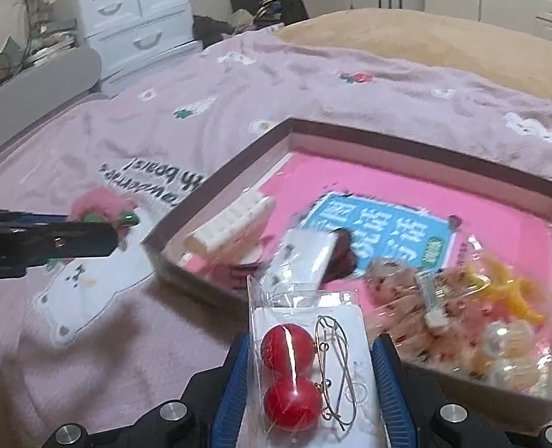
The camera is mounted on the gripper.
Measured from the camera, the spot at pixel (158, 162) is 42.0 cm away.
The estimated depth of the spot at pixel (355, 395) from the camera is 10.0 cm.
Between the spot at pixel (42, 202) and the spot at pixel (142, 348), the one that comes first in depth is the spot at pixel (142, 348).
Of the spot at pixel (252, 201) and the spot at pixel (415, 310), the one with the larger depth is the spot at pixel (252, 201).
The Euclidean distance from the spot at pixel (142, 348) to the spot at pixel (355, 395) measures 18.0 cm.
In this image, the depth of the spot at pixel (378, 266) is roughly 24.9 cm.
